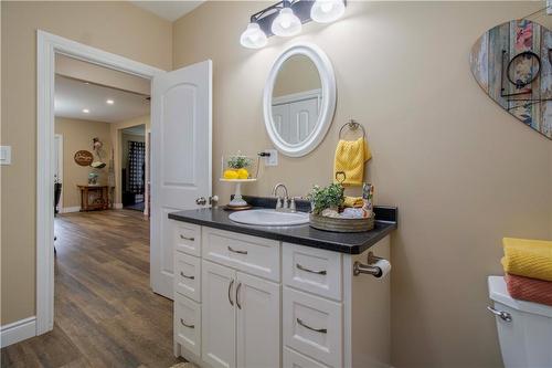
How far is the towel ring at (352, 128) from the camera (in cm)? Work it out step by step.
Opposite edges: (338, 132), (365, 132)
True size ≈ 15.5 cm
Size in the image = 365 − 338 = 27 px
Focal length ≈ 270 px
Depth = focal length × true size ÷ size in the image = 270 × 15.5 ÷ 27 = 155.0 cm
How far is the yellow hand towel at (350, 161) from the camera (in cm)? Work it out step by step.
Opposite edges: (357, 138), (357, 185)
True size ≈ 26.0 cm
Size in the image = 185 − 138 = 47 px
Depth = focal length × true size ÷ size in the image = 270 × 26.0 ÷ 47 = 149.4 cm
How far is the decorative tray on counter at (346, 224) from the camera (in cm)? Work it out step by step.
Opposite edges: (309, 222), (374, 224)
True size ≈ 28.5 cm
Size in the image = √((374 − 309)² + (224 − 222)²) = 65 px
Depth = focal length × true size ÷ size in the image = 270 × 28.5 ÷ 65 = 118.4 cm
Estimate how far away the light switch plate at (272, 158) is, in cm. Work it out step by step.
Opposite edges: (271, 149), (271, 166)
True size ≈ 11.7 cm
Size in the image = 166 − 149 = 17 px
Depth = focal length × true size ÷ size in the image = 270 × 11.7 ÷ 17 = 185.8 cm
